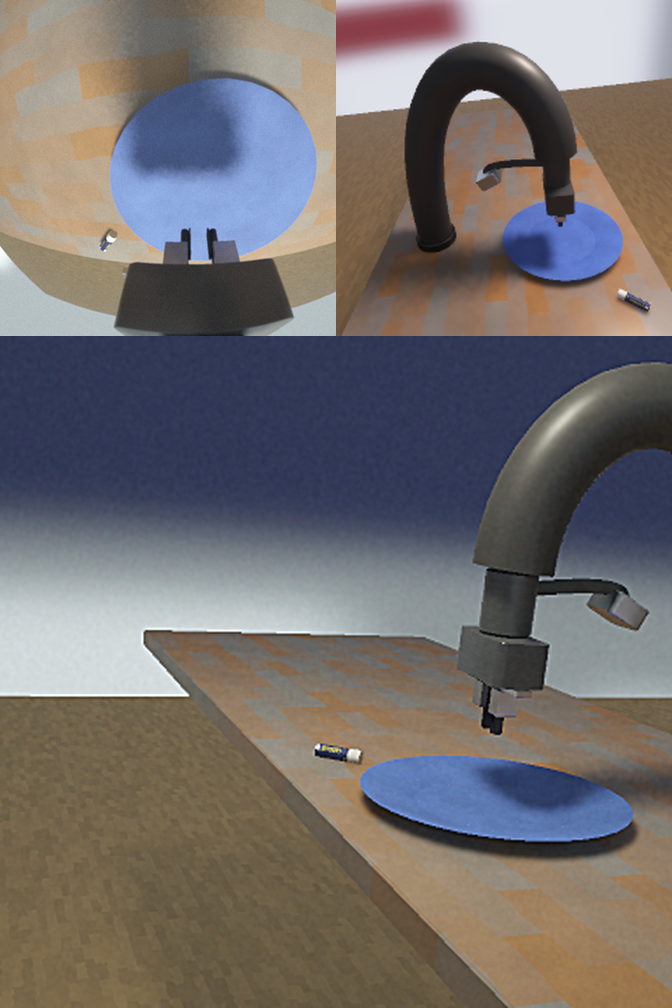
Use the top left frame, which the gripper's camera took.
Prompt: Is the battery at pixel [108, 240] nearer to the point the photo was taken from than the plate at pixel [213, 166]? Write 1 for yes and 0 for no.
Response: 0

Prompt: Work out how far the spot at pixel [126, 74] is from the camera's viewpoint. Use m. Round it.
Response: Roughly 0.16 m

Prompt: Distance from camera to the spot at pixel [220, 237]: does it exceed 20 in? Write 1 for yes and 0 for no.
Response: 0

